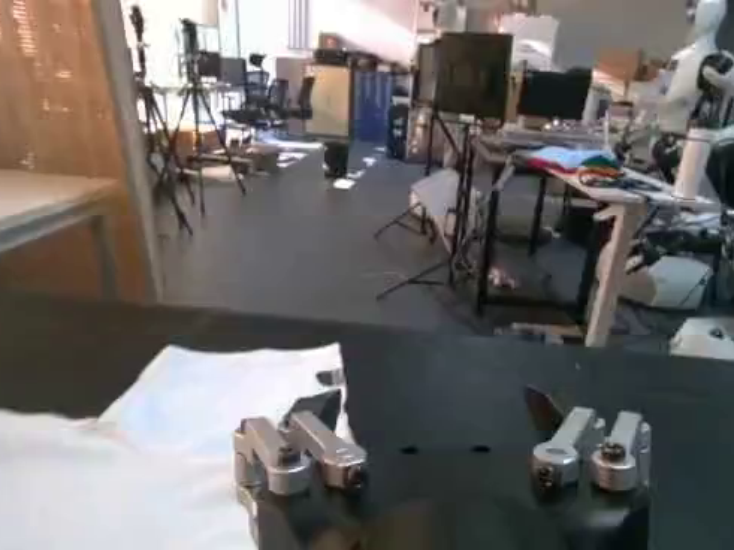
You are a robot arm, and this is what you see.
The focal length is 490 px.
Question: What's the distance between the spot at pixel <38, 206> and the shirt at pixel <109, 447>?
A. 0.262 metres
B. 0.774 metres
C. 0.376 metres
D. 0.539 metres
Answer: B.

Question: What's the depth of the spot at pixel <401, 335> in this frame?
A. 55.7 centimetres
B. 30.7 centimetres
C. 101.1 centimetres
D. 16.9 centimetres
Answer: A.

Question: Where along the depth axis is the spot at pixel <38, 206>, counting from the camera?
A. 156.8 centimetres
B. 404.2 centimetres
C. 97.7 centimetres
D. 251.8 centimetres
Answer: C.

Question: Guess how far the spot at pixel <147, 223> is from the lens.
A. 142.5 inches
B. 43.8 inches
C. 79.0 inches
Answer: B.

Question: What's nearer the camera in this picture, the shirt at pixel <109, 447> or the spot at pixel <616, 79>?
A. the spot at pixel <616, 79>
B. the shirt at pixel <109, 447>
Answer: B.

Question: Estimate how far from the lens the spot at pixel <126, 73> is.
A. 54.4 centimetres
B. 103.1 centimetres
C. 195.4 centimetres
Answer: B.

